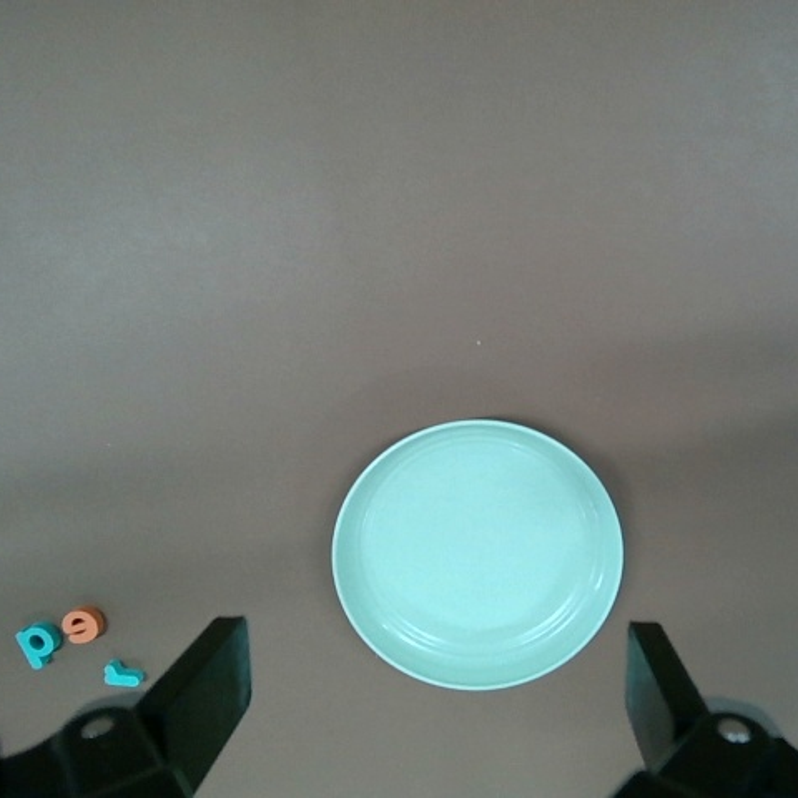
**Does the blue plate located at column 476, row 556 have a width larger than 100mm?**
Yes

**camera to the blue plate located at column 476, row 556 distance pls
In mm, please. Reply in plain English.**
In camera coordinates, the blue plate located at column 476, row 556 has a depth of 458mm.

